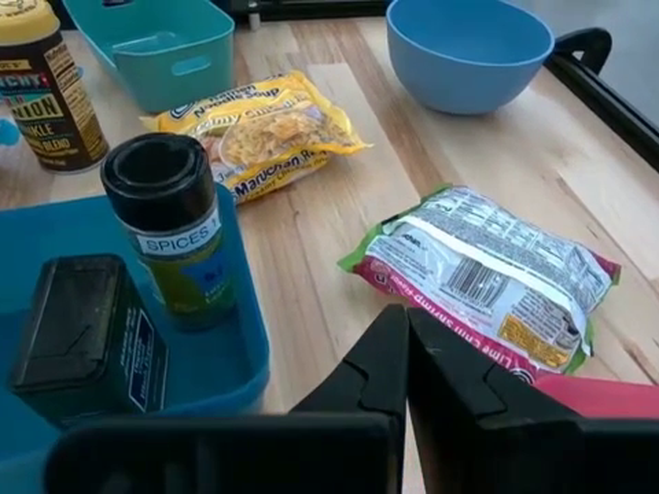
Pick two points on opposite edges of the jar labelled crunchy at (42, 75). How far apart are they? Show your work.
Real size ≈ 4.8 cm
Endpoints: (5, 98), (72, 58)
Apparent size = √((72 - 5)² + (98 - 58)²) = 78 px
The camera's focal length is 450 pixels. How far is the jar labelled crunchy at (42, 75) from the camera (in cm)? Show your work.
Depth = focal length × real size / apparent size = 450 × 4.8 / 78 = 27.7 cm
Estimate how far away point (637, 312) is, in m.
0.297
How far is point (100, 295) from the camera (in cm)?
17.3
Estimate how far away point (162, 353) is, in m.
0.233
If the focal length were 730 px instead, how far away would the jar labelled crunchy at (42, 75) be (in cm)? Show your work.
Depth = focal length × real size / apparent size = 730 × 4.8 / 78 = 44.9 cm
